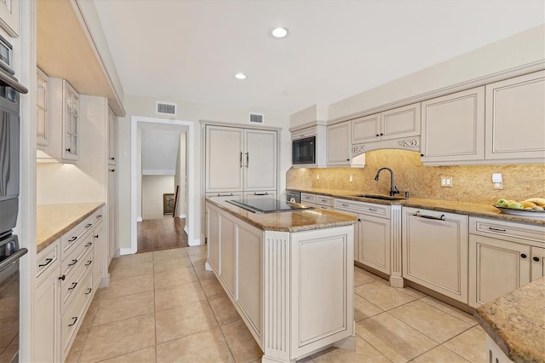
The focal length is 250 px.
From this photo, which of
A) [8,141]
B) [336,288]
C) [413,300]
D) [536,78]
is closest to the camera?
[8,141]

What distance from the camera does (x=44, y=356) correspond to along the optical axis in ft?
4.18

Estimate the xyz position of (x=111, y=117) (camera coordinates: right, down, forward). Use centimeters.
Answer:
(-216, -86, 334)

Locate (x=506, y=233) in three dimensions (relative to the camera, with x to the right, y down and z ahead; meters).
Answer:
(1.87, 0.42, 1.99)

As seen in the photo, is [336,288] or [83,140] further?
[83,140]

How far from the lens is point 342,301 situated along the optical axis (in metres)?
1.74

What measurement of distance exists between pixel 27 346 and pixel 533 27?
3852 mm

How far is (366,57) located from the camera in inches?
103

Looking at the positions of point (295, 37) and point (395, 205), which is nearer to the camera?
point (295, 37)

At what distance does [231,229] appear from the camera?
2.26 metres

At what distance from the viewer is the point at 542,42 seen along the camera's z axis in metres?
2.01

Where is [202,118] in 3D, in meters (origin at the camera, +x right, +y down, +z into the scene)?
(-1.24, -1.11, 4.41)

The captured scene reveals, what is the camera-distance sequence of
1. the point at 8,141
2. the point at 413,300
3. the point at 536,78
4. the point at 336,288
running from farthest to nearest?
the point at 413,300
the point at 536,78
the point at 336,288
the point at 8,141

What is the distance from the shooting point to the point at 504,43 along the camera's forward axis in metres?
2.21

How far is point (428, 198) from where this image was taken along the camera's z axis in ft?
10.1

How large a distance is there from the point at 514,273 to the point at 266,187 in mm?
3732

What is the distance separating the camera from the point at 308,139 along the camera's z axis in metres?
4.64

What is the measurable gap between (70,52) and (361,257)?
3.59m

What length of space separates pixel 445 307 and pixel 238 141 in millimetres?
3831

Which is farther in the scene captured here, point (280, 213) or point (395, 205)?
point (395, 205)

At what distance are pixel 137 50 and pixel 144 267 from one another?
2.63 metres

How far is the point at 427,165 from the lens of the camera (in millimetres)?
2934

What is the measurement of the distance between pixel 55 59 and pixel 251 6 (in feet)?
5.16
